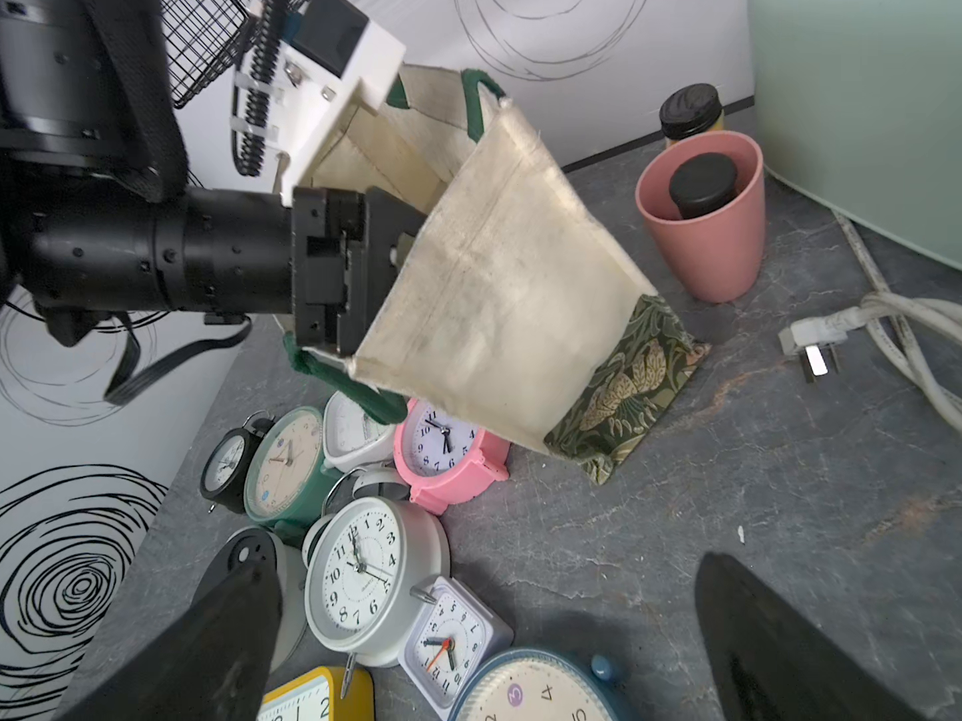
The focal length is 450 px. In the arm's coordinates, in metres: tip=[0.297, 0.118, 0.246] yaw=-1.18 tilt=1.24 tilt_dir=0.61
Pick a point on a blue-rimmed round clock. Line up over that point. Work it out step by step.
Blue-rimmed round clock: at (529, 687)
Going straight down, the gripper lands at: (712, 680)
Offset right in the picture ≈ -0.097 m
Offset up in the picture ≈ -0.002 m
Picture right, in the arm's axes = (cos(yaw), sin(yaw)) = (cos(-1.18), sin(-1.18)) = (0.381, -0.925)
Picture up, in the arm's axes = (-sin(yaw), cos(yaw)) = (0.925, 0.381)
Move = offset right * picture right + offset up * picture up = -0.097 * (0.381, -0.925) + (-0.002) * (0.925, 0.381) = (-0.039, 0.089) m
New position = tip + move = (0.297, 0.118) + (-0.039, 0.089) = (0.258, 0.207) m
Distance to move = sqrt((-0.039)^2 + 0.089^2) = 0.097 m
Lined up to begin with (within 0.02 m)? 0.097 >= 0.02, so no
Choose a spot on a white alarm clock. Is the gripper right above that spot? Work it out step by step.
White alarm clock: at (382, 543)
Going straight down, the gripper lands at: (712, 680)
Offset right in the picture ≈ -0.214 m
Offset up in the picture ≈ 0.086 m
Picture right, in the arm's axes = (cos(yaw), sin(yaw)) = (cos(-1.18), sin(-1.18)) = (0.381, -0.925)
Picture up, in the arm's axes = (-sin(yaw), cos(yaw)) = (0.925, 0.381)
Move = offset right * picture right + offset up * picture up = -0.214 * (0.381, -0.925) + 0.086 * (0.925, 0.381) = (-0.002, 0.231) m
New position = tip + move = (0.297, 0.118) + (-0.002, 0.231) = (0.295, 0.349) m
Distance to move = sqrt((-0.002)^2 + 0.231^2) = 0.231 m
Lined up (within 0.02 m)? 0.231 >= 0.02, so no
